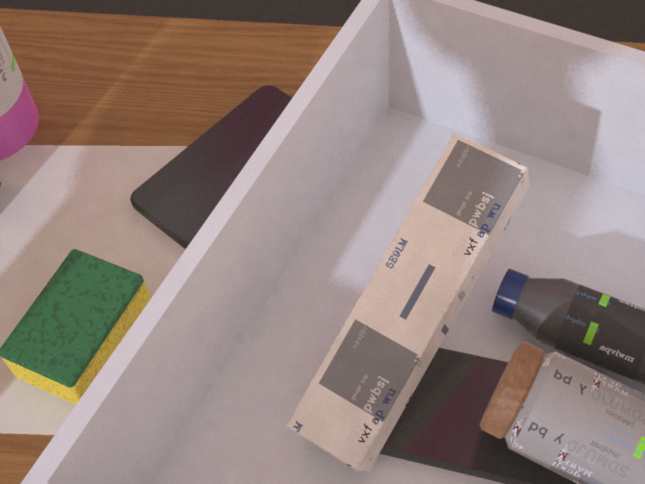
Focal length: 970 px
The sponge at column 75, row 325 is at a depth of 60 centimetres.
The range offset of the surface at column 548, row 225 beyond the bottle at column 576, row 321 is 9 centimetres.
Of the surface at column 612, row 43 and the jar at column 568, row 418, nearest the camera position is the jar at column 568, row 418.
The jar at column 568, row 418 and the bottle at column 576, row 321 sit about 8 centimetres from each other.
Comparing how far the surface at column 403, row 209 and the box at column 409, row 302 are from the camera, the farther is the surface at column 403, row 209.
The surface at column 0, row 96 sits 69 centimetres from the camera.
